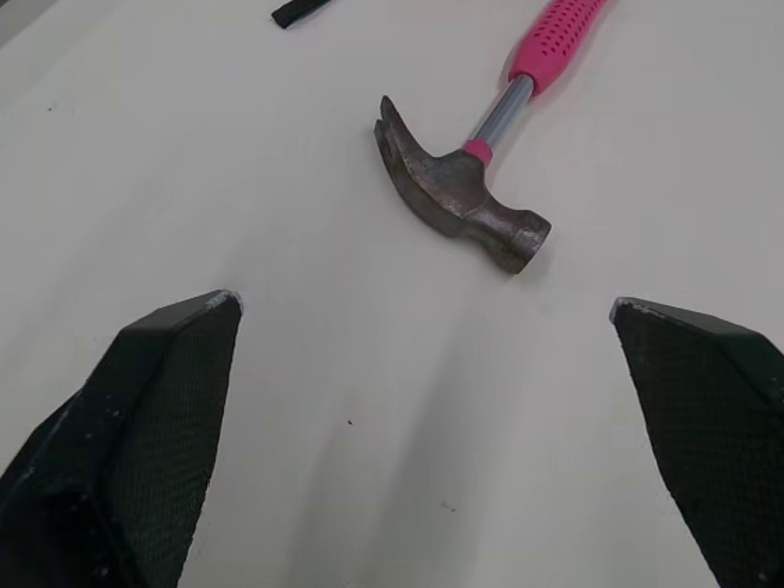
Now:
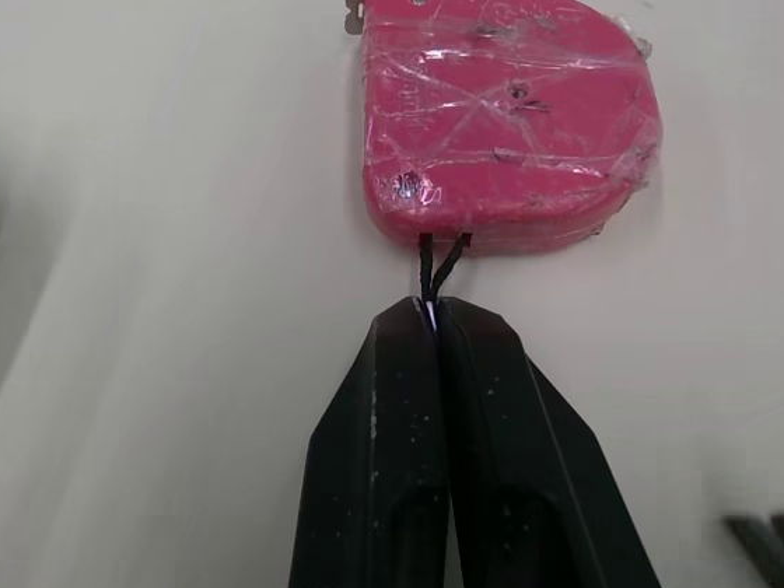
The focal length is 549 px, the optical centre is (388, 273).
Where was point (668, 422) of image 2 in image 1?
[377, 89]
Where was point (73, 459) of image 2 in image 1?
[103, 17]
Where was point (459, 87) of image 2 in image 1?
out of view
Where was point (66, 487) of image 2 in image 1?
[97, 26]
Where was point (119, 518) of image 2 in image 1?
[118, 43]
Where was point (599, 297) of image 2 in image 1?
[371, 41]
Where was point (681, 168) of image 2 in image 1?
[438, 11]
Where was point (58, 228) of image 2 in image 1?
out of view
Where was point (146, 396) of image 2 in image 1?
[145, 7]
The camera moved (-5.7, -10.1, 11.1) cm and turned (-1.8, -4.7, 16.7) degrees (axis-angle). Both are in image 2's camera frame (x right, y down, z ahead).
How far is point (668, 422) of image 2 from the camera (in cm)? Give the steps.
Match in image 1: (377, 89)
Lens distortion: small
Without the rotation = (377, 89) rotated by (1.8, 4.7, -16.7) degrees = (366, 75)
Disparity in y = 75 - 422 = -347 px
Pixels from centre = 75 - 273 = -198 px
Depth = (focal length * move down - pixels from centre * move ahead) / disparity = (549 * (-10.1) - (-198) * 11.1) / (-347) = (-5544.9 - (-2197.8)) / (-347) = -3347.1 / (-347) = 9.6 cm
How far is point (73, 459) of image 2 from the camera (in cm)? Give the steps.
Match in image 1: (103, 17)
Lens distortion: small
Without the rotation = (103, 17) rotated by (1.8, 4.7, -16.7) degrees = (93, 92)
Disparity in y = 92 - 459 = -367 px
Pixels from centre = 92 - 273 = -181 px
Depth = (focal length * move down - pixels from centre * move ahead) / disparity = (549 * (-10.1) - (-181) * 11.1) / (-367) = (-5544.9 - (-2009.1)) / (-367) = -3535.8 / (-367) = 9.6 cm
